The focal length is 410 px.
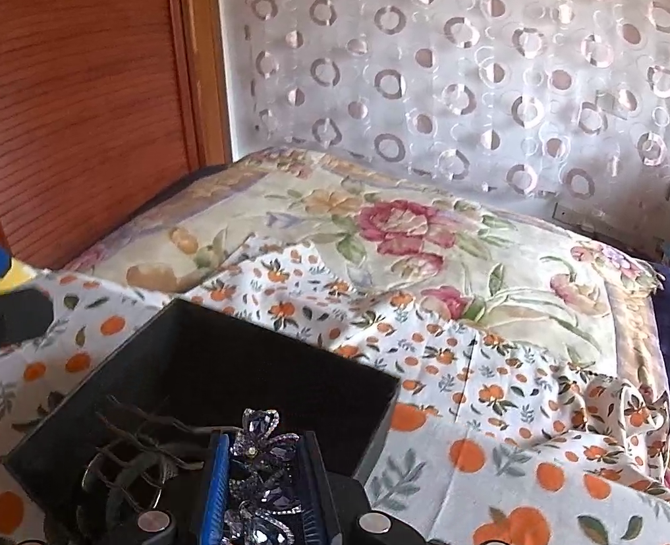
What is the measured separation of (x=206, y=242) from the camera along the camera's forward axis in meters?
0.845

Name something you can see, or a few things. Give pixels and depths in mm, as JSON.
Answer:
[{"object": "metal prongs", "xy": [133, 447], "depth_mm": 171}, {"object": "wooden wardrobe", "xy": [1, 65], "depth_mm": 551}, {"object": "purple jewelled hair comb", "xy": [261, 493], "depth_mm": 106}, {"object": "black open box", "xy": [238, 362], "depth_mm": 203}]

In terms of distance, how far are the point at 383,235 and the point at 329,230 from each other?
0.132 metres

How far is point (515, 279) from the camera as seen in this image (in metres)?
0.858

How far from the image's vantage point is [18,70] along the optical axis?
0.596 meters

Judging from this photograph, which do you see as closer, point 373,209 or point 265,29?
point 373,209

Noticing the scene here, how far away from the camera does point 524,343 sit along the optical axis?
679 millimetres

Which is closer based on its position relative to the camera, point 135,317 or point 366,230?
point 135,317

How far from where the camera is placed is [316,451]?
0.337ft

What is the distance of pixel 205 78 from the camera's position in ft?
6.119

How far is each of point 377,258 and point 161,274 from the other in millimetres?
455

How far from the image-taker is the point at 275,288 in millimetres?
745

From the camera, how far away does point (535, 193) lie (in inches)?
69.34

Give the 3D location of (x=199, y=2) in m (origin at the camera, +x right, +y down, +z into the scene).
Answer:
(-0.590, -1.409, 1.653)

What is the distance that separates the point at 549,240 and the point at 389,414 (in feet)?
3.458

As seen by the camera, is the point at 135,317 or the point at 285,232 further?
the point at 285,232

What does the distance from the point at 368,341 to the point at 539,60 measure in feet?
5.199

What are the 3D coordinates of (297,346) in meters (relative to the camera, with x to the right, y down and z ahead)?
(-0.017, 0.034, 0.181)
